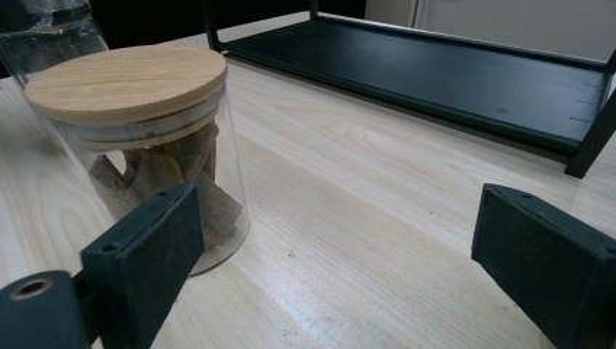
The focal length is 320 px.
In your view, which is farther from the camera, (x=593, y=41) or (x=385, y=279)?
(x=593, y=41)

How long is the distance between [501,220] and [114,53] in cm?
15.6

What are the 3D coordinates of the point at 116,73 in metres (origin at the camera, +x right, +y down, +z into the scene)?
(-0.070, -0.037, 0.115)

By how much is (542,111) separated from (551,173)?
0.076m

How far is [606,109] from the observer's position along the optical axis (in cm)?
17.9

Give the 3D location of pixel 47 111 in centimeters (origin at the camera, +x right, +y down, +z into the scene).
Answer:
(-7.8, -1.9, 9.4)

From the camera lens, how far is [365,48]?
39.3cm

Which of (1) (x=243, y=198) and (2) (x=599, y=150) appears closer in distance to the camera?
(1) (x=243, y=198)

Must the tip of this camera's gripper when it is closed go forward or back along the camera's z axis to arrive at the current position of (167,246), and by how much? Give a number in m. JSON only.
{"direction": "back", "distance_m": 0.043}

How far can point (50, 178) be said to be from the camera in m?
0.209

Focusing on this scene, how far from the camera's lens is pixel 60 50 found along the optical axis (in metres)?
0.176

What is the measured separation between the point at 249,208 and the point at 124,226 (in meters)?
0.123

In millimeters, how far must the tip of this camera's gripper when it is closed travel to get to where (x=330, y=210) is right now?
73

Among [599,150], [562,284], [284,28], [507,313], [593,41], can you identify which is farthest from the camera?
[593,41]

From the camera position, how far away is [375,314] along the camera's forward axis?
13.3cm

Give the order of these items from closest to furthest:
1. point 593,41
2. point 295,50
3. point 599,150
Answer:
1. point 599,150
2. point 295,50
3. point 593,41

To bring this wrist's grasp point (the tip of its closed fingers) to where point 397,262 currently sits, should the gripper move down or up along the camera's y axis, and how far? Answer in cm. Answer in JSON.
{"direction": "down", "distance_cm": 3.6}

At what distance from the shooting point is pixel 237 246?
0.160m

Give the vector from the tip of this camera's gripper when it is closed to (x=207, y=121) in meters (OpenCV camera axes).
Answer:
(-0.045, -0.026, 0.002)

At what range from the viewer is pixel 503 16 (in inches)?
53.93

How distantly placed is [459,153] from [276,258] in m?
0.154

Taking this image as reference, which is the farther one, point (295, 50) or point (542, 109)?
point (295, 50)

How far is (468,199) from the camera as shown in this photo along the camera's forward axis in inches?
7.43

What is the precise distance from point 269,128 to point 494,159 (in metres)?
0.169

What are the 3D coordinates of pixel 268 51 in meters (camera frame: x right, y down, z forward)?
(-0.049, -0.152, 0.390)

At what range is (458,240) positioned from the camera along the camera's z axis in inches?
6.47

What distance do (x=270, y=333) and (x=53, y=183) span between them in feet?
0.590
